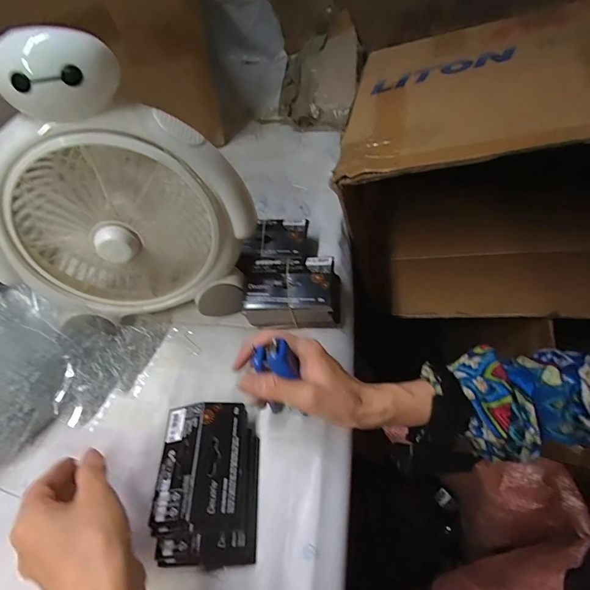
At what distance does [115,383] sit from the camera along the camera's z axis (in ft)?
1.287

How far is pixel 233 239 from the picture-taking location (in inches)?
16.04

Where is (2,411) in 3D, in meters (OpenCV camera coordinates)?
(-0.272, 0.108, 0.341)

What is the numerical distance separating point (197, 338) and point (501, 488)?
399 millimetres

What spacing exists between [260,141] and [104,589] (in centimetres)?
68.4

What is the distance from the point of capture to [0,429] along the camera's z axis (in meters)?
0.339

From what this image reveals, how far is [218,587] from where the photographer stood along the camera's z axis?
0.287m

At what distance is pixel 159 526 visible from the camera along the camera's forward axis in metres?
0.301

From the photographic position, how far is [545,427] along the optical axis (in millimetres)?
327

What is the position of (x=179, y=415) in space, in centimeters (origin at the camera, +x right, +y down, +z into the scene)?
(-11.3, 11.8, 35.8)

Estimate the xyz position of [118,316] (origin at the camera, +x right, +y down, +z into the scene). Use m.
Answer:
(-0.201, 0.025, 0.416)

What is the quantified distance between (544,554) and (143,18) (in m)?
0.816

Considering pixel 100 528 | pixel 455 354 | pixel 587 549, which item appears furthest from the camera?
pixel 455 354

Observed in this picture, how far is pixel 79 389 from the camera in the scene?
0.382 metres

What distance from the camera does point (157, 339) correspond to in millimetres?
430

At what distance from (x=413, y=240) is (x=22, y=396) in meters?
0.678

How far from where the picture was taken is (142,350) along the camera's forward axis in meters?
0.417

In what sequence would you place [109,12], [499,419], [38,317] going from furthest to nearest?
[109,12], [38,317], [499,419]

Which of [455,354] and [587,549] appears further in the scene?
[455,354]

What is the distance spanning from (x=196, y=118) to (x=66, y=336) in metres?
0.429

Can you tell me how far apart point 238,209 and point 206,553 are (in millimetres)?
311

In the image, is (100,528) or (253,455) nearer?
(100,528)

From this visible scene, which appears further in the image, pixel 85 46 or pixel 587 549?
pixel 587 549
